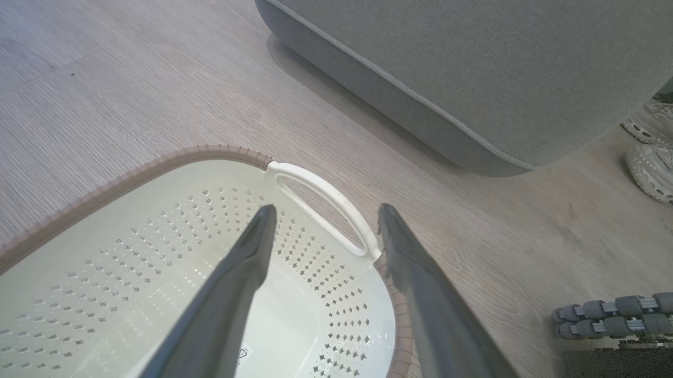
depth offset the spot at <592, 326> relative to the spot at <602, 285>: -5.9 in
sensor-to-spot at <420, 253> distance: 3.1 in
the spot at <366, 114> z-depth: 20.2 in
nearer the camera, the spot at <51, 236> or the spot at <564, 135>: the spot at <51, 236>
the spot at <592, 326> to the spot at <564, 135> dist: 9.8 in
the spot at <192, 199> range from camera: 9.1 in
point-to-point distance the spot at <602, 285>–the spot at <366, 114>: 22.0 in
